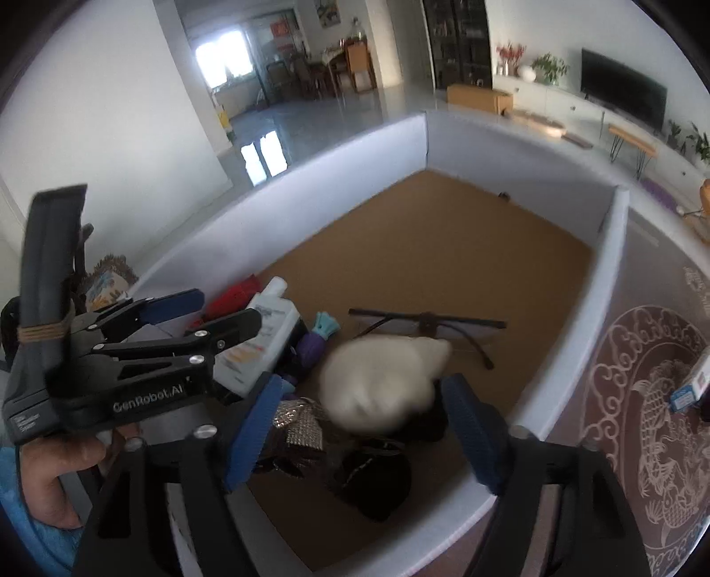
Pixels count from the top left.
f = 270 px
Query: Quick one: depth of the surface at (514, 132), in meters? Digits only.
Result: 0.245
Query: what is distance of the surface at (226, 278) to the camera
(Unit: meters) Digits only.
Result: 0.269
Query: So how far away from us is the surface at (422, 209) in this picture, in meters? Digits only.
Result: 0.326
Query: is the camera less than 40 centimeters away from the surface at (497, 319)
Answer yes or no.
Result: yes
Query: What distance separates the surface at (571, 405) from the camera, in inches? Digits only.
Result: 6.5
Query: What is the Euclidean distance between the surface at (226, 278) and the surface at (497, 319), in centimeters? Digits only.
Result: 27.4
